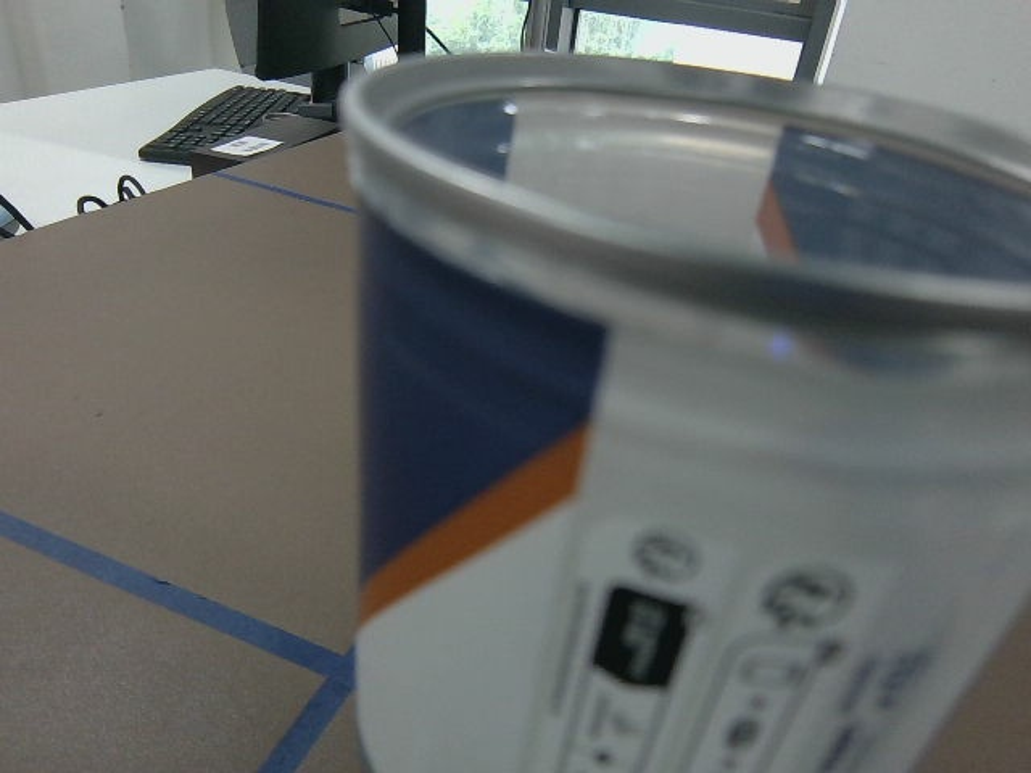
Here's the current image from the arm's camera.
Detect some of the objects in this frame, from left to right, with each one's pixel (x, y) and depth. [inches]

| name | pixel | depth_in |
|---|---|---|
| black keyboard | [236, 110] | 44.9 |
| black computer monitor | [321, 39] | 38.9 |

